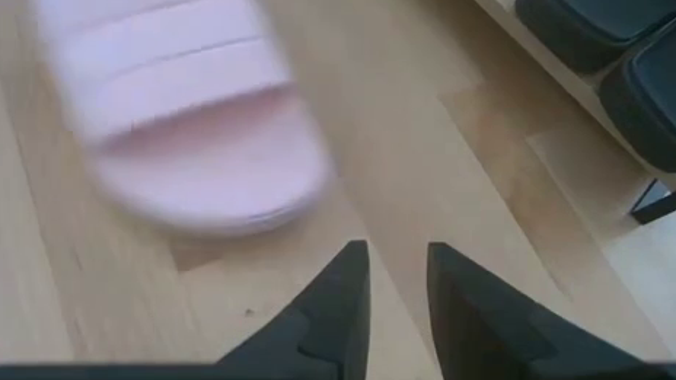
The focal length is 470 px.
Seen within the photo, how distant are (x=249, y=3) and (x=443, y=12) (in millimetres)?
173

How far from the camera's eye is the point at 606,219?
0.30m

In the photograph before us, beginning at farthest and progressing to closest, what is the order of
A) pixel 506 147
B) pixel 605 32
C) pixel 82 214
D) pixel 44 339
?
pixel 506 147 > pixel 605 32 > pixel 82 214 > pixel 44 339

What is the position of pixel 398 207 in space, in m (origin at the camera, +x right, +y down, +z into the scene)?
(0.034, 0.010, 0.267)

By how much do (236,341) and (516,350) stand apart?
17.4cm

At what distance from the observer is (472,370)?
0.267 feet

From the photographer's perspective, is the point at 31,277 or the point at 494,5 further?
the point at 494,5

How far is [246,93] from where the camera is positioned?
0.23 metres

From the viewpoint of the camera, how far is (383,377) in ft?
0.73

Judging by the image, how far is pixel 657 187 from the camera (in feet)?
1.05

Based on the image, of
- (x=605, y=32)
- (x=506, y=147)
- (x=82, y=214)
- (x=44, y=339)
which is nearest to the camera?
(x=44, y=339)

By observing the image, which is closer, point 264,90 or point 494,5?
point 264,90

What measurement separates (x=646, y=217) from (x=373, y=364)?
0.22 m

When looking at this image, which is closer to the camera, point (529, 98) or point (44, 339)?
point (44, 339)

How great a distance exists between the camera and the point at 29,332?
0.20 m

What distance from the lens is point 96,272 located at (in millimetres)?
214

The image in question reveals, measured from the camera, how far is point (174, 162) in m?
0.22

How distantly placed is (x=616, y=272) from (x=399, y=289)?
14.7 cm

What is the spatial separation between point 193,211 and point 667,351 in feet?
0.91

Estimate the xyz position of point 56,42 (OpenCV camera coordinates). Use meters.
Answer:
(-0.128, -0.067, 0.221)

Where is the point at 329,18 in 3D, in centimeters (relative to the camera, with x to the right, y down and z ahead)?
(-0.5, -11.6, 32.0)

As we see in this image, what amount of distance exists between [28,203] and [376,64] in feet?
0.68

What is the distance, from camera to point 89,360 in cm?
19.8
